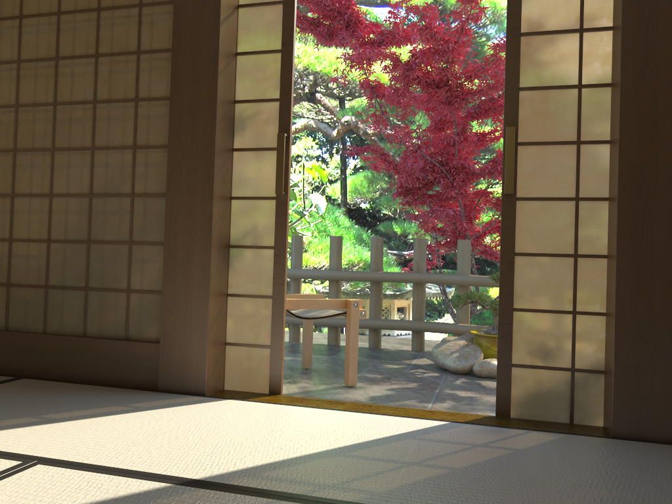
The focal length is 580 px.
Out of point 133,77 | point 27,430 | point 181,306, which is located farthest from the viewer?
point 133,77

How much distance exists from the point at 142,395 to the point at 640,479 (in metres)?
2.08

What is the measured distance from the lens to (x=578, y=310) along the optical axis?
2550 mm

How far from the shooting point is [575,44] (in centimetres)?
259

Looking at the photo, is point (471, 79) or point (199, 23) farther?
point (471, 79)

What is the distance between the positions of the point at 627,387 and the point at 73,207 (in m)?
2.80

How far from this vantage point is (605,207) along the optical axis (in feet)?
8.31

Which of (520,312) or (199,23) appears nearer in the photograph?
(520,312)

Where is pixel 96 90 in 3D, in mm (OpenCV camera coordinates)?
(-1280, -862, 3114)

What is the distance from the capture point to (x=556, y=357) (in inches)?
101

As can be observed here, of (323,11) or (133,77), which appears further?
(323,11)

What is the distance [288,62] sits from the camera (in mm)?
2933

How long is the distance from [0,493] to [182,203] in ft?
5.16

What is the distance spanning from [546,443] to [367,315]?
6.71m

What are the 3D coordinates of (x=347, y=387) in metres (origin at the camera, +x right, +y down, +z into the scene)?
(0.07, 0.84, 3.59)

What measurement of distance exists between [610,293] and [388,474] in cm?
126

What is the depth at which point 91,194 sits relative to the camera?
3093 mm

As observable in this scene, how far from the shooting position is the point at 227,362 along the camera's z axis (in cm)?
298

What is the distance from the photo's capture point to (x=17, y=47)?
3260 millimetres

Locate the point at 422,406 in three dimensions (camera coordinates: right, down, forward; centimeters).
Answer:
(47, 84, 317)

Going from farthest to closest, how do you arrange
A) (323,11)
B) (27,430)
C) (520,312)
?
(323,11)
(520,312)
(27,430)

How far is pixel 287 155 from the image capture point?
2.92 metres

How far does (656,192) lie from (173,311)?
2.20m
